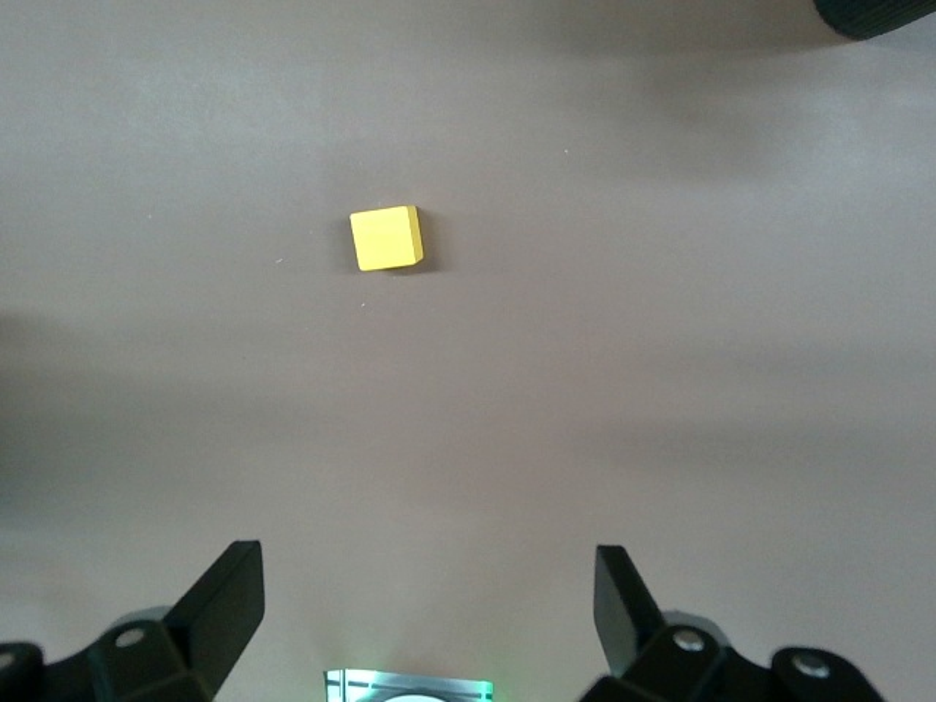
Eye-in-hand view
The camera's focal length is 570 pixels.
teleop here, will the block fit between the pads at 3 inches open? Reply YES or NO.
YES

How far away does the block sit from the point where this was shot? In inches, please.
18.7

